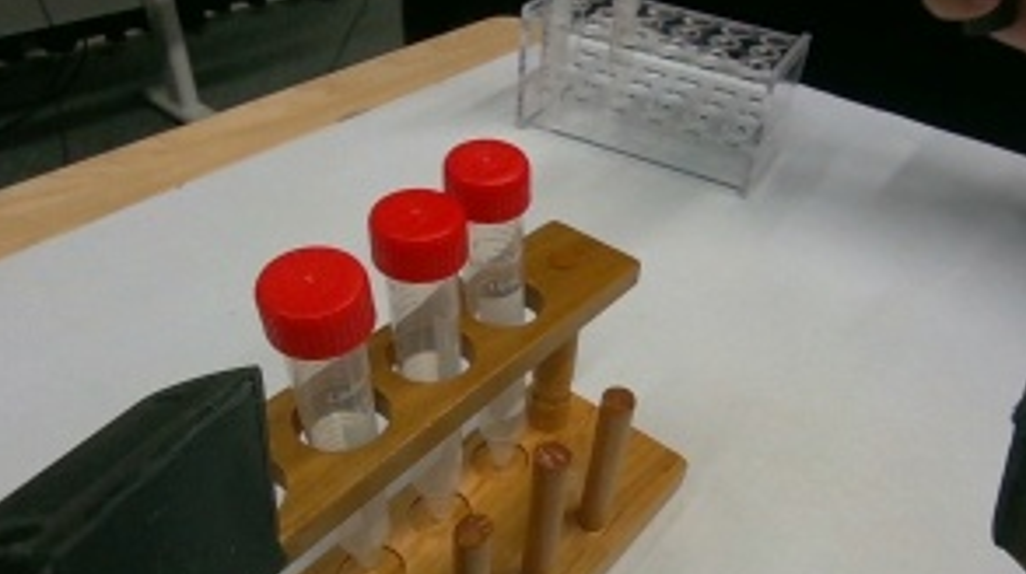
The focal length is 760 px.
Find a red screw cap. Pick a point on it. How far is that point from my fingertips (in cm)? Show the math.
Where the fingertips would meet: at (628, 422), depth ≈ 11.4 cm
Red screw cap: at (313, 292), depth ≈ 13.9 cm
Ahead = object depth − fingertip depth = 13.9 − 11.4 = 2.5 cm
Right of the fingertips ≈ -5.5 cm
Down from the fingertips ≈ -2.2 cm
Straight-line distance = √(ahead² + right² + down²) = √(2.5² + (-5.5)² + (-2.2)²) = 6.4 cm
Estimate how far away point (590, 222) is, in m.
0.413
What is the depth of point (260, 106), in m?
0.524
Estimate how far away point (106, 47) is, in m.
1.975
